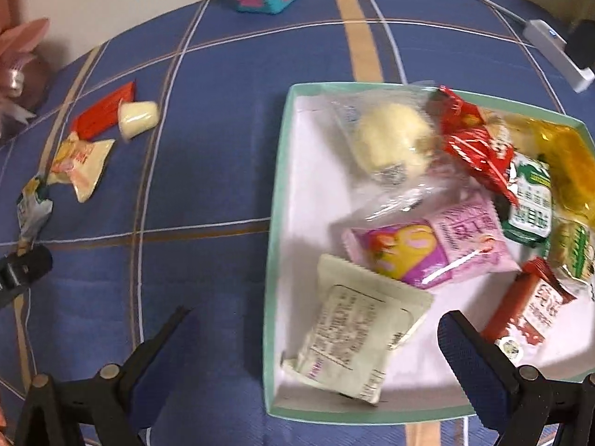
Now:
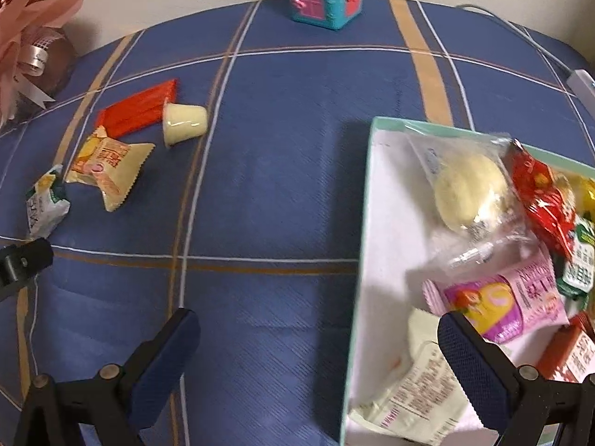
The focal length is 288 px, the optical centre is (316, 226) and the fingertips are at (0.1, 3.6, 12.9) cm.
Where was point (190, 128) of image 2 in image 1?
[143, 121]
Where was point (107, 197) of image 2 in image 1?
[78, 190]
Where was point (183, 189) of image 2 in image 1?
[140, 174]
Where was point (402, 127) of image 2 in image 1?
[319, 90]
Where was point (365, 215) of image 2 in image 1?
[281, 176]
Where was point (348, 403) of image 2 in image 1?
[280, 354]
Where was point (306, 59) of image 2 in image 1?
[245, 44]
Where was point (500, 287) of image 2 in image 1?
[419, 229]
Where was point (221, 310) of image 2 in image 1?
[170, 275]
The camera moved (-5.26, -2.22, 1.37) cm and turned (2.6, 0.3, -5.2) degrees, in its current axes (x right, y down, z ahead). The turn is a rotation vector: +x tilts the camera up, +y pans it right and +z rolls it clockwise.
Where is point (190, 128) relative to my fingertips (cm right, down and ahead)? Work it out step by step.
Same point in image 1: (143, 121)
Lens distortion: too large to triangulate
Depth ≈ 22.0 cm
Right of the camera ≈ -10.8 cm
Down from the camera ≈ -8.4 cm
From the fingertips = (right, down, depth) - fingertips = (-10.8, -8.4, 22.0) - (0.1, 3.6, 12.9) = (-10.9, -12.0, 9.1) cm
Is that point where the fingertips would close? no
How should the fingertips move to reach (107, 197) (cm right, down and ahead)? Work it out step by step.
Same point in image 1: (78, 190)
Lens distortion: too large to triangulate
Depth ≈ 19.0 cm
Right of the camera ≈ -17.2 cm
Down from the camera ≈ -2.4 cm
From the fingertips = (right, down, depth) - fingertips = (-17.2, -2.4, 19.0) - (0.1, 3.6, 12.9) = (-17.3, -6.0, 6.1) cm
Is that point where the fingertips would close? no
